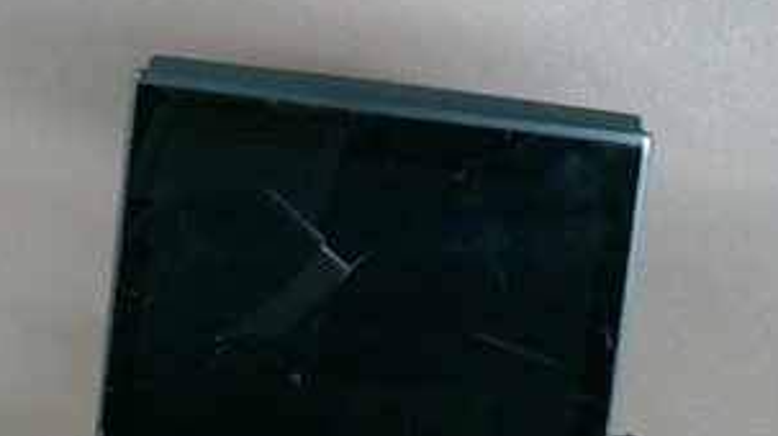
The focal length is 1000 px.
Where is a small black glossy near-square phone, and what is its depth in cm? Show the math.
Pixel: (376, 273)
Opposite edges: (109, 346), (607, 414)
Span in pixels = sqrt((607 - 109)^2 + (414 - 346)^2) = 503 px
True span: about 6.9 cm
Depth = focal length * true span / span in pixels = 1000 * 6.9 / 503 = 13.7 cm
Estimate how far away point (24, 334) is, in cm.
27.0
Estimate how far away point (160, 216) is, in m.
0.138
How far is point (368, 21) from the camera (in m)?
0.256
